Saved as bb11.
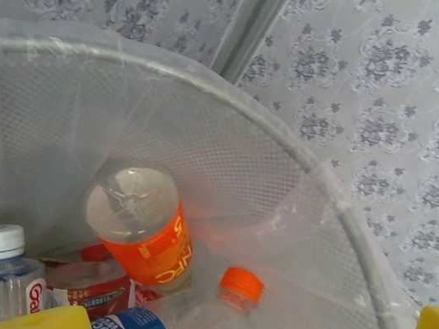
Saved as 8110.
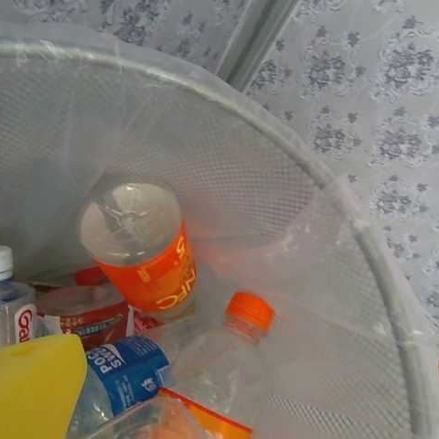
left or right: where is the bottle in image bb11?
left

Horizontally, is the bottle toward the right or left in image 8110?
left

